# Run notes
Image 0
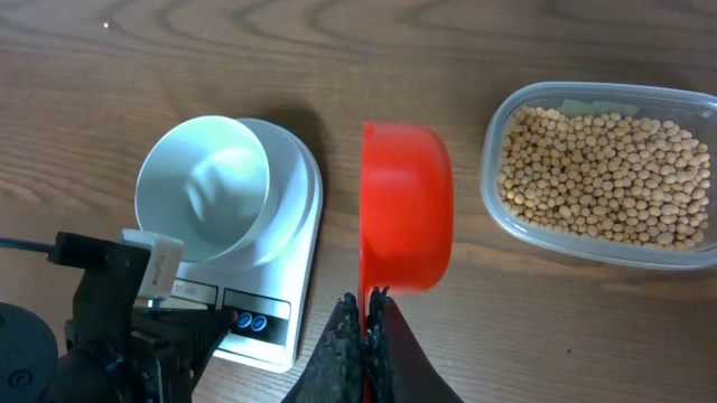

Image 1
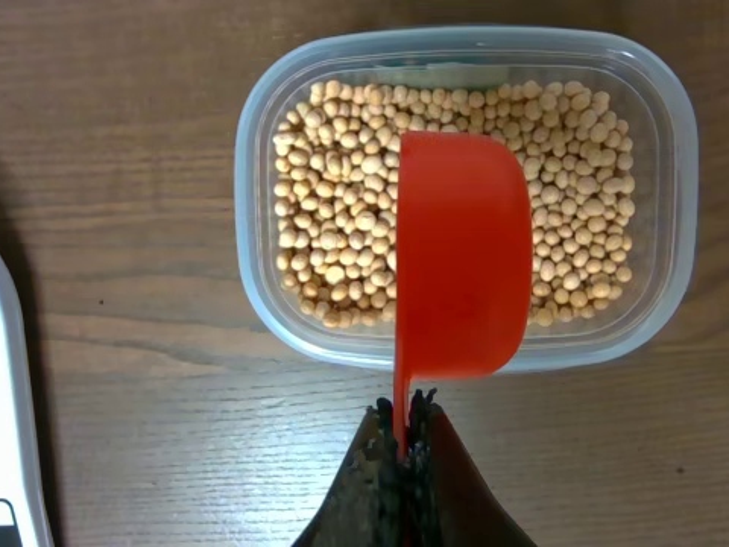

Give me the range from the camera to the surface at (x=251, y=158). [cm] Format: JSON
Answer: {"result_cm": 17.5}
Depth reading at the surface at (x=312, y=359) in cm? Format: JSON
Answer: {"result_cm": 25.4}
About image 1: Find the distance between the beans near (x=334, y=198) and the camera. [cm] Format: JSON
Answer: {"result_cm": 19.4}
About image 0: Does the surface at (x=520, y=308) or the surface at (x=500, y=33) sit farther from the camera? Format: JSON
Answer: {"result": "surface at (x=500, y=33)"}
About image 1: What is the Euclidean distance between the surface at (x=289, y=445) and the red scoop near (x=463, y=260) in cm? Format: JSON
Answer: {"result_cm": 20.1}
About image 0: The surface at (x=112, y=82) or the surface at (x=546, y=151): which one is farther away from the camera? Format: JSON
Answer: {"result": "surface at (x=112, y=82)"}
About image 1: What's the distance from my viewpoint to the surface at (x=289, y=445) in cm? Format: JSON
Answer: {"result_cm": 25.9}
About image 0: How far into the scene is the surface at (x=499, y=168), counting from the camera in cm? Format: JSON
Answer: {"result_cm": 25.8}
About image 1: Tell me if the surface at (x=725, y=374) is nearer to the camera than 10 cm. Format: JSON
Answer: {"result": false}
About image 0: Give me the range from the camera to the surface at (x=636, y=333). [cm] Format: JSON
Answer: {"result_cm": 27.6}
